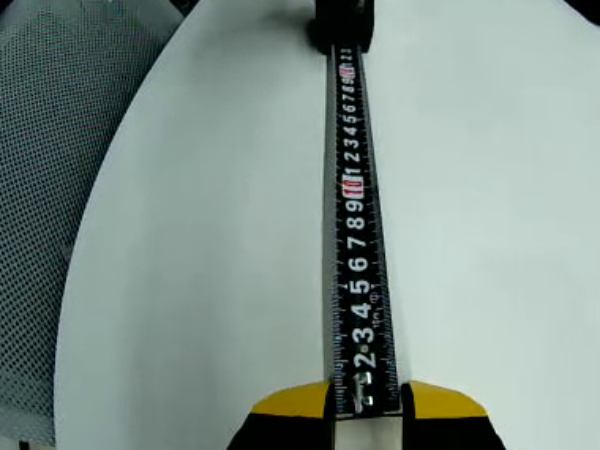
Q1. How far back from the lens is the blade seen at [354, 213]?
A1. 157 millimetres

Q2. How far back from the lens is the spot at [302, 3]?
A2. 297 millimetres

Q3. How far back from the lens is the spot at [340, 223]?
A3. 155 millimetres

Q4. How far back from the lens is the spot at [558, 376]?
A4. 106 millimetres

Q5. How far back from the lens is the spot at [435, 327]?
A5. 131 millimetres

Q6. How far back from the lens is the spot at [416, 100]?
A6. 198 millimetres

